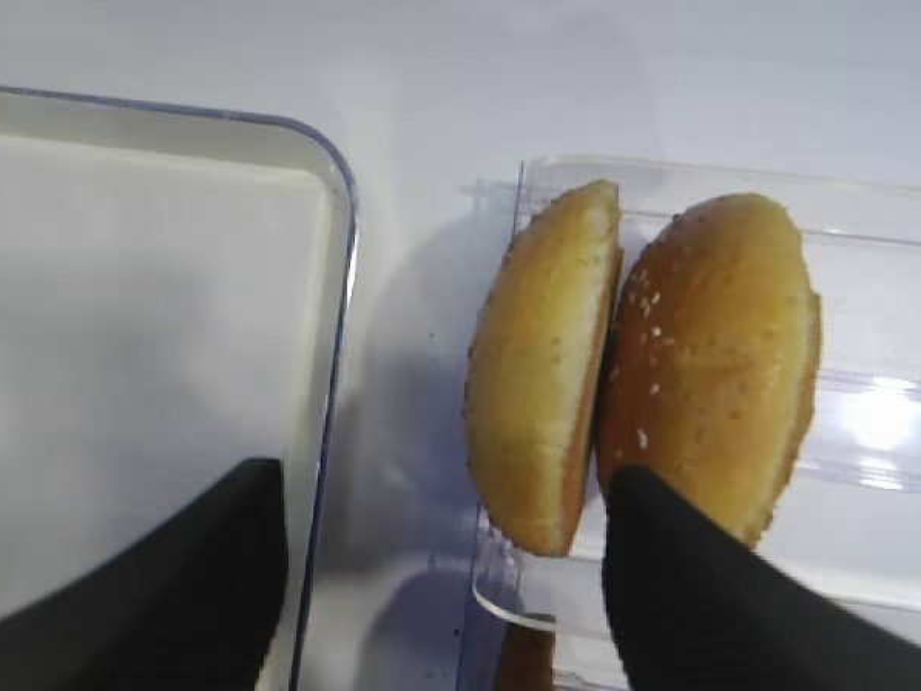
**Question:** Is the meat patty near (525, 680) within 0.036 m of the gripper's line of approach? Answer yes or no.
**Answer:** No

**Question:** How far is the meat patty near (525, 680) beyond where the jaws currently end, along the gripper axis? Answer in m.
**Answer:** 0.035

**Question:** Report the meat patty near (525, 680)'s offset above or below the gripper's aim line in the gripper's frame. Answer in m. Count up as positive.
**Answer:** -0.073

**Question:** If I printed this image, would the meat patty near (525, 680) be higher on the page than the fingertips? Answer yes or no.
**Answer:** No

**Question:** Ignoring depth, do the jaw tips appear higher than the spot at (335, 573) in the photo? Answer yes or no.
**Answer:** Yes

